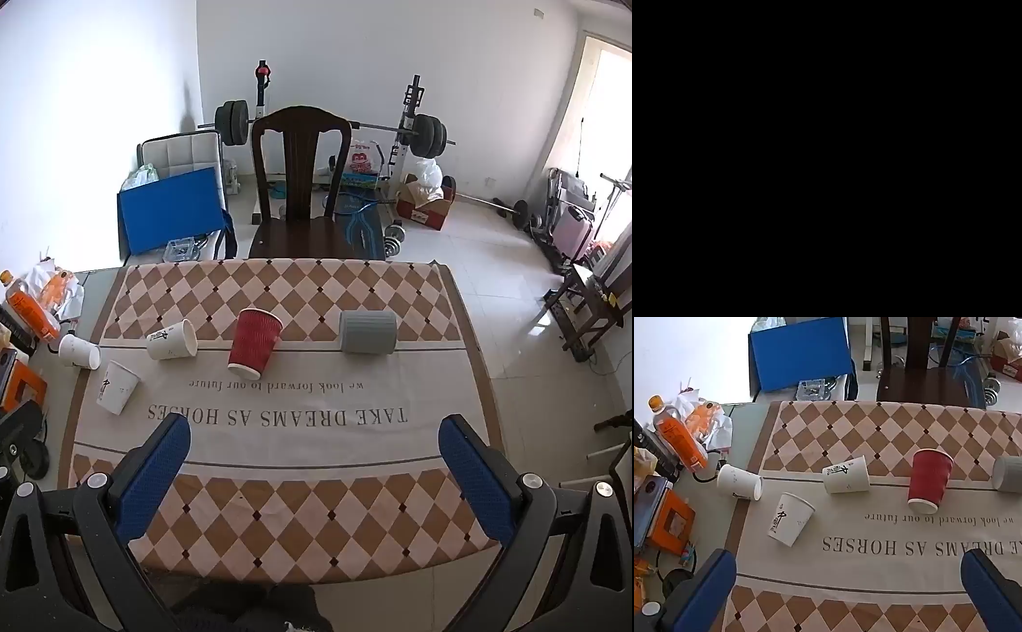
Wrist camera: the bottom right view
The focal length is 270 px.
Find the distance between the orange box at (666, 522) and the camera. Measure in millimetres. 495
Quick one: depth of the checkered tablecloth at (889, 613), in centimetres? 44.2
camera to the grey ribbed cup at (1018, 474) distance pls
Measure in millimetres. 477
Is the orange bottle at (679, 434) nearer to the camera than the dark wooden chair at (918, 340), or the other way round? orange bottle
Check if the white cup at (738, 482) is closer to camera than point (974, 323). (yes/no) Yes
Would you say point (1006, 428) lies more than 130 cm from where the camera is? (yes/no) No
